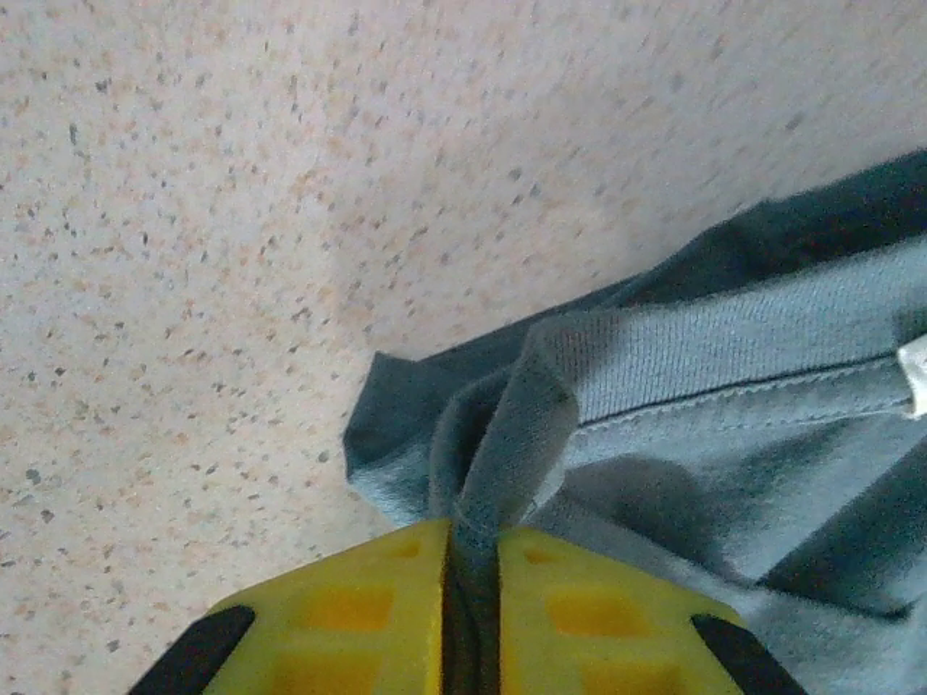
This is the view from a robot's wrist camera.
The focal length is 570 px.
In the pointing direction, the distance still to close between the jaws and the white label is 1.6 cm.
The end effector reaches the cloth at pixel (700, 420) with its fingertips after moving 4.0 cm right, 1.6 cm up and 1.5 cm forward.
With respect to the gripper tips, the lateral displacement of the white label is 7.3 cm right.
